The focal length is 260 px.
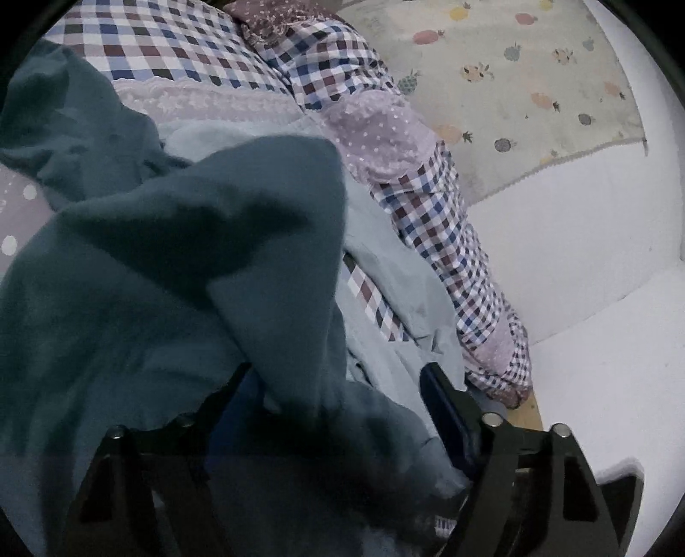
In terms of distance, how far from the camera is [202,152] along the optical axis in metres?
0.139

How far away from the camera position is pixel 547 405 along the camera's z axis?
1.041 m

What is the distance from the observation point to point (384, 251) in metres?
0.460

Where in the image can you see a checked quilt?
(180, 47)

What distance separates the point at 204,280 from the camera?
4.20 inches

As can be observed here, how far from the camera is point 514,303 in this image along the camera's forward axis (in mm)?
1248

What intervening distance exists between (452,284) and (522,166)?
757mm

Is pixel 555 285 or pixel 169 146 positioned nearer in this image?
pixel 169 146

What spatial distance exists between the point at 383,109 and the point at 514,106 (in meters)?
0.825

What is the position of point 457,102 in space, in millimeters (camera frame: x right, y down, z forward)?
(500, -804, 787)

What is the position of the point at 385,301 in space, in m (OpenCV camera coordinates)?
(0.078, 0.008, 0.422)

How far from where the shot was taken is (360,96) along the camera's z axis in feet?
1.495

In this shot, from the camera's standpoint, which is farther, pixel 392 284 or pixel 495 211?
pixel 495 211

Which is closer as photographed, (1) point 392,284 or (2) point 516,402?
(1) point 392,284

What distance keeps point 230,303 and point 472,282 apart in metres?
0.791

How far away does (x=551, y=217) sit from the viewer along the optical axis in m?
0.952

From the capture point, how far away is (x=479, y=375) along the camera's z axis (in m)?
0.946

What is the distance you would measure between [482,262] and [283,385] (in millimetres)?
912
